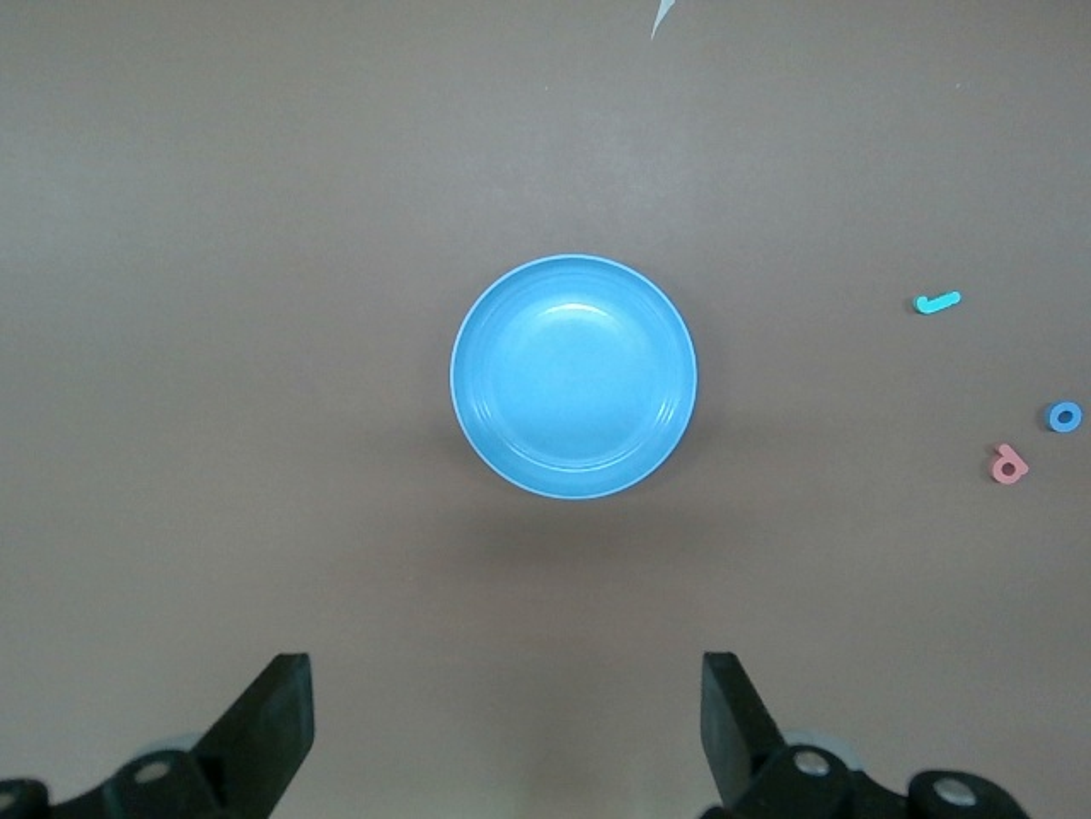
Edge to edge, how wide is the blue plate located at (573,362)?
1) 38.7 centimeters
2) 19.7 centimeters
2) 19.7 centimeters
The blue plate located at (573,362) is how far from the camera?
1) 54.6 centimeters
2) 30.9 centimeters
1) 54.6 centimeters
